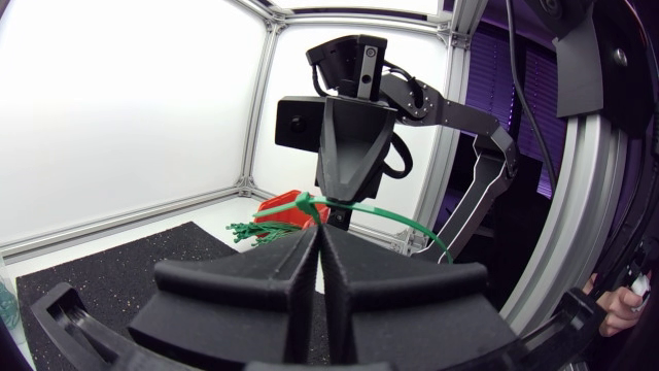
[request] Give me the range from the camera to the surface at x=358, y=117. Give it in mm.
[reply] The camera sees the surface at x=358, y=117 at a depth of 150 mm.
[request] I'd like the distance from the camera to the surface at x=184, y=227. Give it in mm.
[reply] The surface at x=184, y=227 has a depth from the camera of 580 mm.
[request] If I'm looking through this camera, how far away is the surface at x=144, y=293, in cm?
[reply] Measured from the camera, the surface at x=144, y=293 is 30.5 cm away.
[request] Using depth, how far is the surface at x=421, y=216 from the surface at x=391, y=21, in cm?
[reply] Measured in 3D, the distance from the surface at x=421, y=216 to the surface at x=391, y=21 is 67.4 cm.
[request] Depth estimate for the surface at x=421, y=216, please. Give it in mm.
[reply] From the lens, the surface at x=421, y=216 is about 699 mm away.
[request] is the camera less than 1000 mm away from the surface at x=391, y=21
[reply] Yes
